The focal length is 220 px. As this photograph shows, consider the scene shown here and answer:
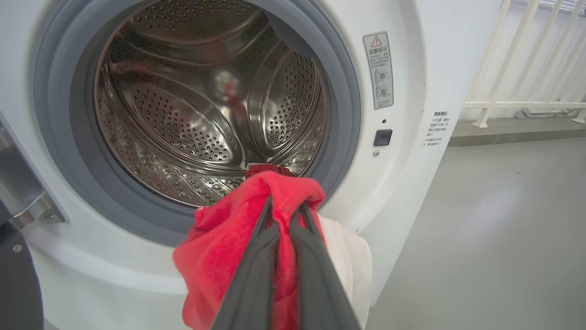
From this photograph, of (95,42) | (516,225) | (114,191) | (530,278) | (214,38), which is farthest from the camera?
(516,225)

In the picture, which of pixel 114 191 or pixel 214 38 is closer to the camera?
pixel 114 191

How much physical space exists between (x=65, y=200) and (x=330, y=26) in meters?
0.334

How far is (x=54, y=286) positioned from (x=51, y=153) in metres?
0.194

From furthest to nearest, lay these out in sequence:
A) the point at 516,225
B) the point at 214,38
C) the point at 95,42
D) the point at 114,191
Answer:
the point at 516,225 → the point at 214,38 → the point at 114,191 → the point at 95,42

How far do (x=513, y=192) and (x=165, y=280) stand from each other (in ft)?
4.464

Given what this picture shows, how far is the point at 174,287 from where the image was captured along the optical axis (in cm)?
33.4

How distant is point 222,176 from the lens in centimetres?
65.7

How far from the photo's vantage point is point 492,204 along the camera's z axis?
914 mm

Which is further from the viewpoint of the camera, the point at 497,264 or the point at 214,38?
the point at 497,264

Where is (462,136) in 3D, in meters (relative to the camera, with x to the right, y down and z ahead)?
(1.038, -0.244, 1.344)

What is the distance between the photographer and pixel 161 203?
13.19 inches

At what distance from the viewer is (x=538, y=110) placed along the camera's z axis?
1.548 m

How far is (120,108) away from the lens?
0.504 m

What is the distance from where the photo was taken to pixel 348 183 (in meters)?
0.319

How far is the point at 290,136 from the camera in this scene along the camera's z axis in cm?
65.5

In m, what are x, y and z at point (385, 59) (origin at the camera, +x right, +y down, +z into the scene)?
(0.098, -0.125, 0.235)

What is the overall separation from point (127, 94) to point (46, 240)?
385mm

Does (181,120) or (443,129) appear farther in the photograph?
(181,120)

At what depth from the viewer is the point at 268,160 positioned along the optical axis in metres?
0.662

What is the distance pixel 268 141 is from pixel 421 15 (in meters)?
0.483

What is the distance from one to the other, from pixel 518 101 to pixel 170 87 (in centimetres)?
207.2

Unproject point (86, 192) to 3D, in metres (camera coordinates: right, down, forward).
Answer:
(-0.225, 0.017, 0.236)
